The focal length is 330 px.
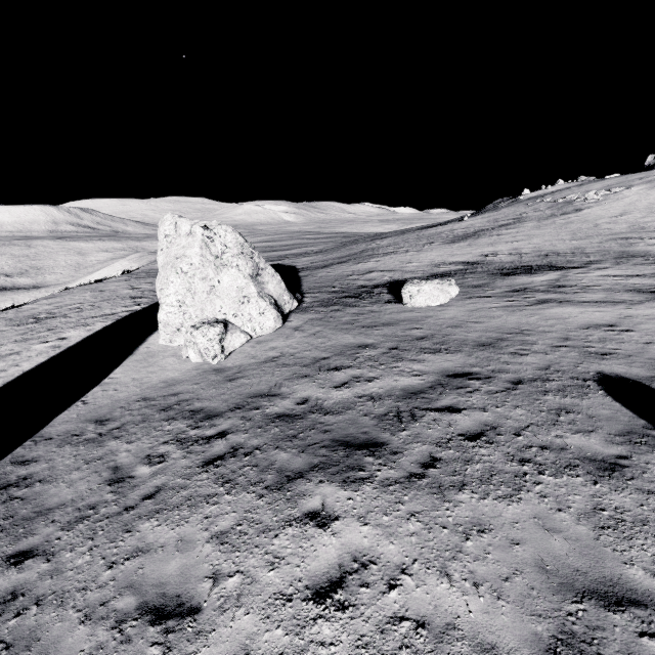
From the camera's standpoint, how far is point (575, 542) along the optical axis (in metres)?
4.64

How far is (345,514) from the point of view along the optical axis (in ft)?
17.9

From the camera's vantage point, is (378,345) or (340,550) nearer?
(340,550)

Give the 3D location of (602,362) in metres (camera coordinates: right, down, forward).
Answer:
(7.87, 1.01, 9.38)

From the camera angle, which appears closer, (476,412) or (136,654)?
(136,654)

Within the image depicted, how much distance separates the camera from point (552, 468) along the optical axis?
5.93m

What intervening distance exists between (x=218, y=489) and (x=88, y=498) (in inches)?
132

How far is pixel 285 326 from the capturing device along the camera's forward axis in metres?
16.3

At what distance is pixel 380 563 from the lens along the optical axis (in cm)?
467

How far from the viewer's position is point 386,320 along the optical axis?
1498cm

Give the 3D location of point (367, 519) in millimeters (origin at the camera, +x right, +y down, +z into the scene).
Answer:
(652, 3097, 5285)

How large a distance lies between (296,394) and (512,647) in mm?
7077

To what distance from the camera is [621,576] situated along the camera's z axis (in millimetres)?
4191

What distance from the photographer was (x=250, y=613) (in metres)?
4.43

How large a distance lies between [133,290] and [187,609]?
37.1 meters

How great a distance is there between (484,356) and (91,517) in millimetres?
10981

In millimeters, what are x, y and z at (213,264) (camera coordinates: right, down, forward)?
(-5031, -2775, 14438)

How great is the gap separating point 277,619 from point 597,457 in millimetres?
6077

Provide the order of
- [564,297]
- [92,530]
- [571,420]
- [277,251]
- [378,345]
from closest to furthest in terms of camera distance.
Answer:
[92,530] → [571,420] → [378,345] → [564,297] → [277,251]

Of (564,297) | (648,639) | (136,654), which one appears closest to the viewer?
(648,639)

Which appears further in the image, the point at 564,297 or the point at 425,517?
the point at 564,297

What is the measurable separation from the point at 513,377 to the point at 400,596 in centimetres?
669

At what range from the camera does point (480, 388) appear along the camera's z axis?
340 inches
